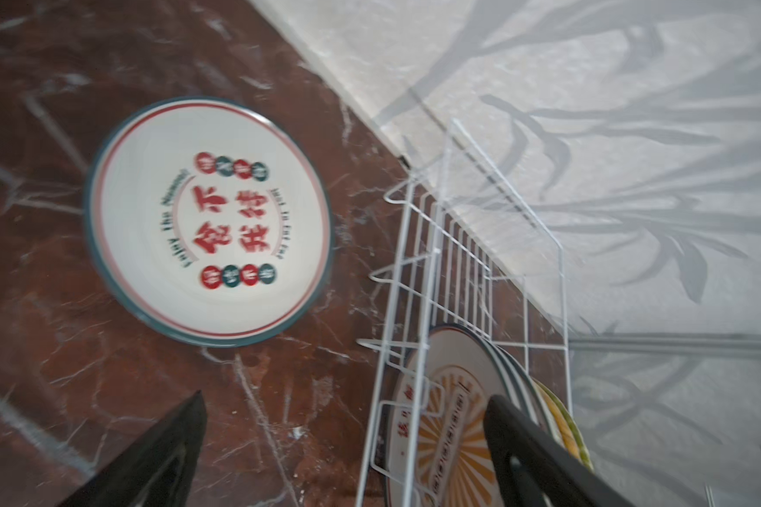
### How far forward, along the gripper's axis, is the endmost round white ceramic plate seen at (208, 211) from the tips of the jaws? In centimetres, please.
Around 17.2 cm

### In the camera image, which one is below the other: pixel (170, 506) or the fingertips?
Pixel (170, 506)

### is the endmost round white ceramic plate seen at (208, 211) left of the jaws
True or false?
True

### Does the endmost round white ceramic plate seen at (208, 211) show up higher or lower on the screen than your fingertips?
Higher

